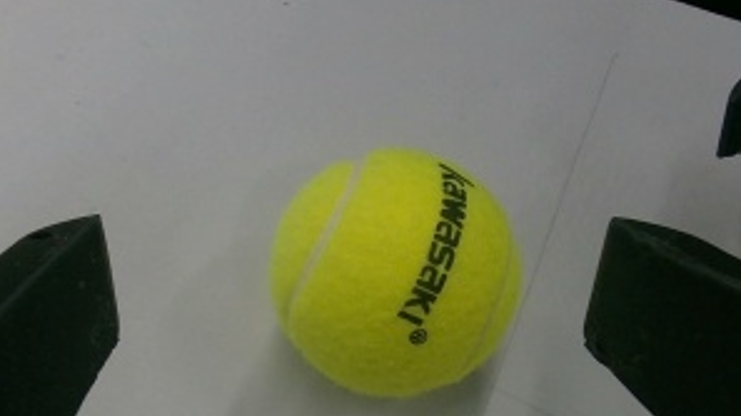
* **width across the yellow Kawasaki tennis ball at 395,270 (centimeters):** 6.1
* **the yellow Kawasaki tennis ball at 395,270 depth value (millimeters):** 119
